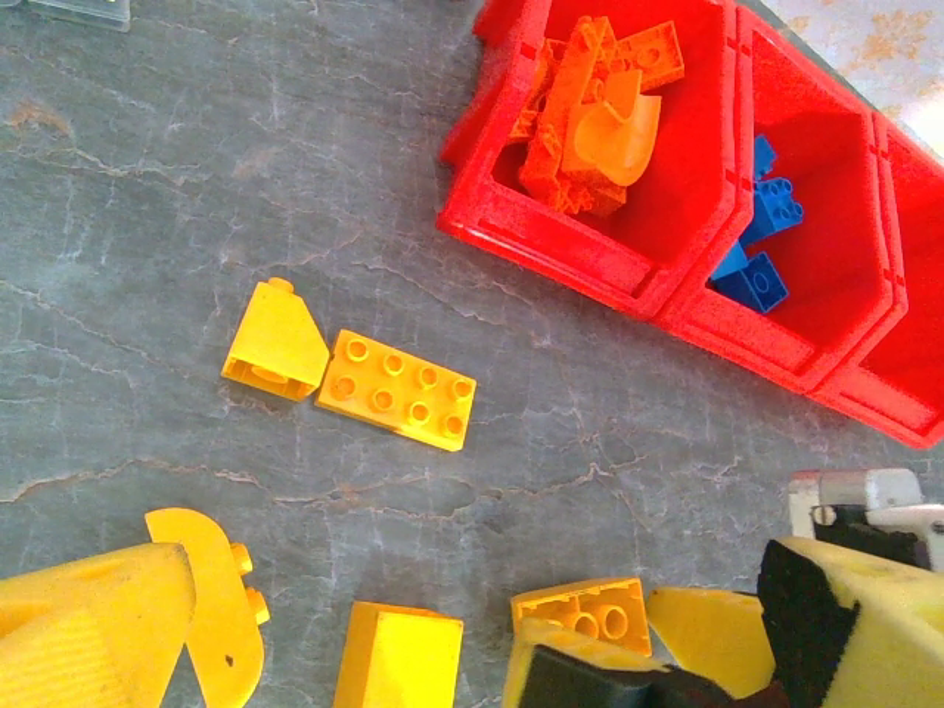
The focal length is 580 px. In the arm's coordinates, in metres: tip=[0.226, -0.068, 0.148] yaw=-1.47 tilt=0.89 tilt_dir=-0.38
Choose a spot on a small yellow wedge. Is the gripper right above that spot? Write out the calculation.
Small yellow wedge: at (276, 342)
Spot straight below the gripper: (285, 553)
Offset right in the picture ≈ -0.016 m
Offset up in the picture ≈ 0.070 m
Picture right, in the arm's axes = (cos(yaw), sin(yaw)) = (cos(-1.47), sin(-1.47)) = (0.101, -0.995)
Picture up, in the arm's axes = (-sin(yaw), cos(yaw)) = (0.995, 0.101)
Move = offset right × picture right + offset up × picture up = -0.016 × (0.101, -0.995) + 0.070 × (0.995, 0.101) = (0.068, 0.023) m
Target = tip + move = (0.226, -0.068) + (0.068, 0.023) = (0.294, -0.045) m
Distance to move = √(0.068² + 0.023²) = 0.072 m
Lined up (within 0.02 m)? 0.072 ≥ 0.02, so no
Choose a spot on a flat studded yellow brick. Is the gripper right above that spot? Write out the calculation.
Flat studded yellow brick: at (396, 390)
Spot straight below the gripper: (285, 553)
Offset right in the picture ≈ 0.037 m
Offset up in the picture ≈ 0.064 m
Picture right, in the arm's axes = (cos(yaw), sin(yaw)) = (cos(-1.47), sin(-1.47)) = (0.101, -0.995)
Picture up, in the arm's axes = (-sin(yaw), cos(yaw)) = (0.995, 0.101)
Move = offset right × picture right + offset up × picture up = 0.037 × (0.101, -0.995) + 0.064 × (0.995, 0.101) = (0.067, -0.030) m
Target = tip + move = (0.226, -0.068) + (0.067, -0.030) = (0.293, -0.098) m
Distance to move = √(0.067² + (-0.030)²) = 0.073 m
Lined up (within 0.02 m)? 0.073 ≥ 0.02, so no
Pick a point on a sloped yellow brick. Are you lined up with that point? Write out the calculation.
Sloped yellow brick: at (398, 657)
Spot straight below the gripper: (285, 553)
Offset right in the picture ≈ 0.033 m
Offset up in the picture ≈ -0.031 m
Picture right, in the arm's axes = (cos(yaw), sin(yaw)) = (cos(-1.47), sin(-1.47)) = (0.101, -0.995)
Picture up, in the arm's axes = (-sin(yaw), cos(yaw)) = (0.995, 0.101)
Move = offset right × picture right + offset up × picture up = 0.033 × (0.101, -0.995) + (-0.031) × (0.995, 0.101) = (-0.028, -0.036) m
Target = tip + move = (0.226, -0.068) + (-0.028, -0.036) = (0.198, -0.104) m
Distance to move = √((-0.028)² + (-0.036)²) = 0.046 m
Lined up (within 0.02 m)? 0.046 ≥ 0.02, so no
